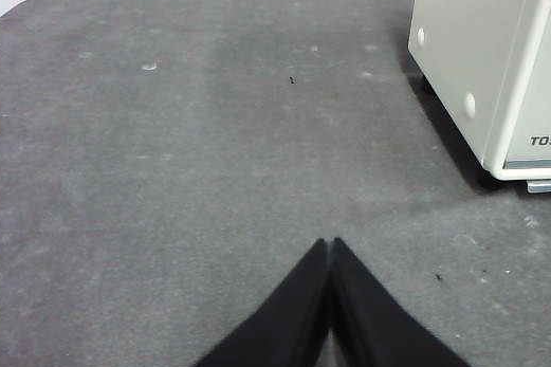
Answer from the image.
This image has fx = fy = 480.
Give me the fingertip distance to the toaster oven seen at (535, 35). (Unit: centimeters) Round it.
19 centimeters
